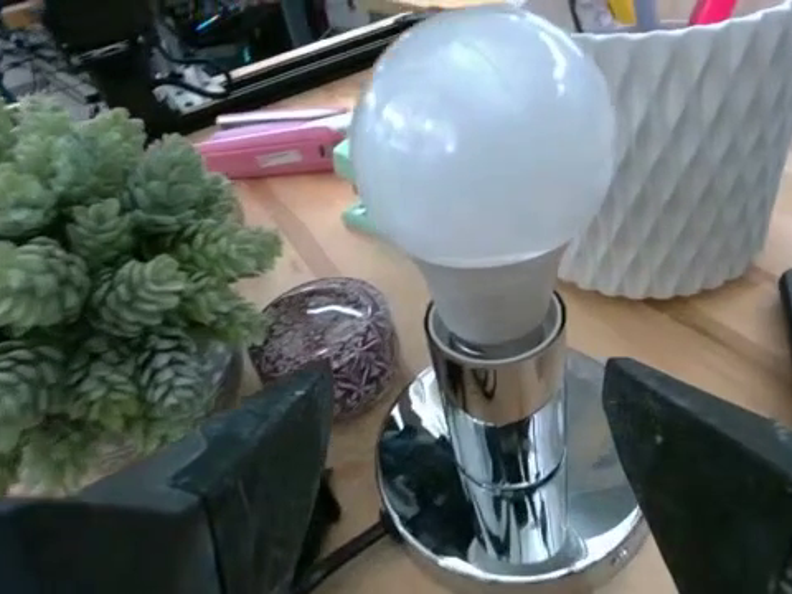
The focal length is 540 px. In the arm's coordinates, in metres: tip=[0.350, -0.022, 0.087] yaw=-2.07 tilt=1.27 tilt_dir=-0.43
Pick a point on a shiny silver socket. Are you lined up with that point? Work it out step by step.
Shiny silver socket: at (495, 388)
Going straight down, the gripper lands at: (516, 552)
Offset right in the picture ≈ 0.003 m
Offset up in the picture ≈ 0.011 m
Picture right, in the arm's axes = (cos(yaw), sin(yaw)) = (cos(-2.07), sin(-2.07)) = (-0.479, -0.878)
Picture up, in the arm's axes = (-sin(yaw), cos(yaw)) = (0.878, -0.479)
Move = offset right × picture right + offset up × picture up = 0.003 × (-0.479, -0.878) + 0.011 × (0.878, -0.479) = (0.008, -0.008) m
Target = tip + move = (0.350, -0.022) + (0.008, -0.008) = (0.358, -0.030) m
Distance to move = √(0.008² + (-0.008)²) = 0.011 m
Lined up (within 0.02 m)? 0.011 < 0.02, so yes
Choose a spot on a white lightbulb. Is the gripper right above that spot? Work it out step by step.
White lightbulb: at (485, 141)
Going straight down, the gripper lands at: (516, 552)
Offset right in the picture ≈ 0.009 m, after correcting for the viewing angle (in raw pixels, the point is left of the landing spot)
Offset up in the picture ≈ 0.012 m
Picture right, in the arm's axes = (cos(yaw), sin(yaw)) = (cos(-2.07), sin(-2.07)) = (-0.479, -0.878)
Picture up, in the arm's axes = (-sin(yaw), cos(yaw)) = (0.878, -0.479)
Move = offset right × picture right + offset up × picture up = 0.009 × (-0.479, -0.878) + 0.012 × (0.878, -0.479) = (0.006, -0.014) m
Target = tip + move = (0.350, -0.022) + (0.006, -0.014) = (0.356, -0.036) m
Distance to move = √(0.006² + (-0.014)²) = 0.015 m
Lined up (within 0.02 m)? 0.015 < 0.02, so yes
